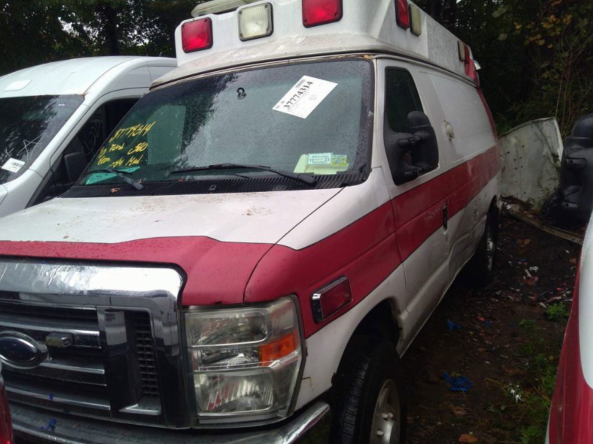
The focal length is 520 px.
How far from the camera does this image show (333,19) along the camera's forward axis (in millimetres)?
3129

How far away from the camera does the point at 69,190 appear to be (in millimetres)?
3058

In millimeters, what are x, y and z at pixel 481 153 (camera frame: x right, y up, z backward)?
(1718, 639, -4864)

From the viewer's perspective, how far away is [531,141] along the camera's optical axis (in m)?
7.51

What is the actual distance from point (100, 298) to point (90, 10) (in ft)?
33.8

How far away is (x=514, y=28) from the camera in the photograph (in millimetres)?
10102

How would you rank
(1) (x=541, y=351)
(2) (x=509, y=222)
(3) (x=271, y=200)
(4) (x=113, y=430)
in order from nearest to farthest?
(4) (x=113, y=430) < (3) (x=271, y=200) < (1) (x=541, y=351) < (2) (x=509, y=222)

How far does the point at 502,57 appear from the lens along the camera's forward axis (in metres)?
13.0

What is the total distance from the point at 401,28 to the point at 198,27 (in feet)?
4.69

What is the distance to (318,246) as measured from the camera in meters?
1.97

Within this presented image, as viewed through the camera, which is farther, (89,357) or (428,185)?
(428,185)

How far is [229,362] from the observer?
175 cm

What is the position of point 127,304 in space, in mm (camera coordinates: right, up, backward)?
(-585, -286, -1766)

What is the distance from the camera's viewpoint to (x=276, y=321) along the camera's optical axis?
175cm

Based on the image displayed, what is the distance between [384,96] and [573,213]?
1090 millimetres

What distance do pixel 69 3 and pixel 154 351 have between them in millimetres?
9477

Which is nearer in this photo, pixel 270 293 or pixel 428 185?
pixel 270 293

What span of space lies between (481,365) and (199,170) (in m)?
2.65

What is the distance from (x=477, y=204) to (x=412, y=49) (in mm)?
1493

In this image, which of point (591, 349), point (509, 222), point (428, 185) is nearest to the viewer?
point (591, 349)

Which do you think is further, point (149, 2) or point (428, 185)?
point (149, 2)

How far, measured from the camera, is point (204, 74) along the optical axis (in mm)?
3301

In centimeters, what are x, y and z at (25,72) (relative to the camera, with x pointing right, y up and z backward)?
(-293, 162, -543)
